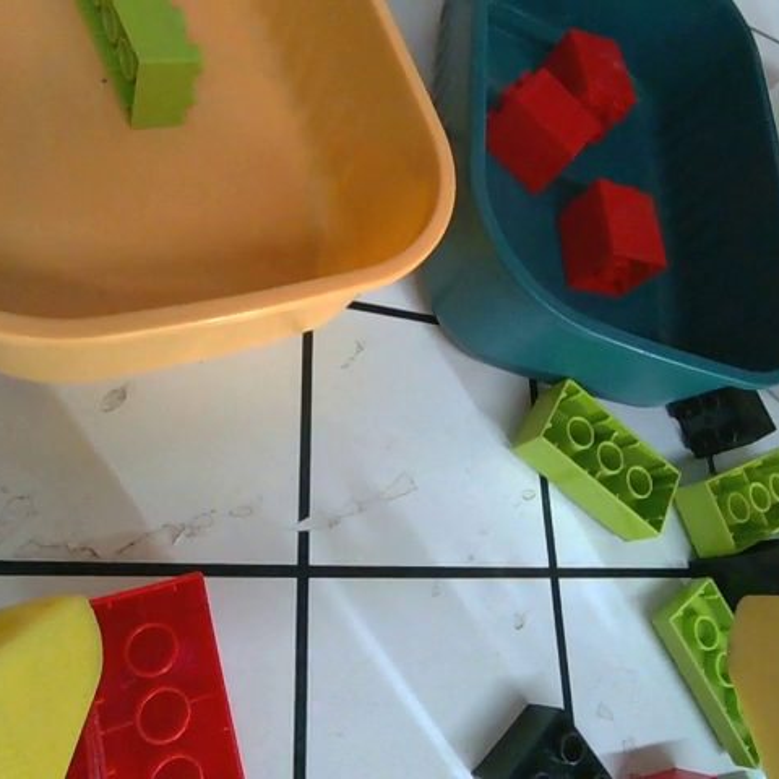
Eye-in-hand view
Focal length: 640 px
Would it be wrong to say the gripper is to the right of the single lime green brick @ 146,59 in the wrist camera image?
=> No
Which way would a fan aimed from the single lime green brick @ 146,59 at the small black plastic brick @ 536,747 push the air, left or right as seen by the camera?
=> Right
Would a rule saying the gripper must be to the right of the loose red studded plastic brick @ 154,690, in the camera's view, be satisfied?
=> Yes
